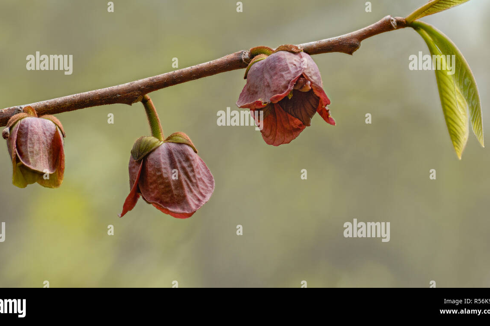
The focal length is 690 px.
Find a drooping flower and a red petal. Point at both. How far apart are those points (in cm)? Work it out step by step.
Drooping flower: pixel (167, 172), depth ≈ 25.4 cm
Red petal: pixel (132, 186), depth ≈ 25.5 cm
Gap in the image plane ≈ 1.4 cm
Depth gap = 25.5 - 25.4 = 0.1 cm
Straight-line distance = sqrt(gap in the image plane^2 + depth gap^2) = sqrt(1.4^2 + 0.1^2) = 1.4 cm
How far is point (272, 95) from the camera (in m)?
0.23
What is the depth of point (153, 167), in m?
0.25
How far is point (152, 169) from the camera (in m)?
0.25
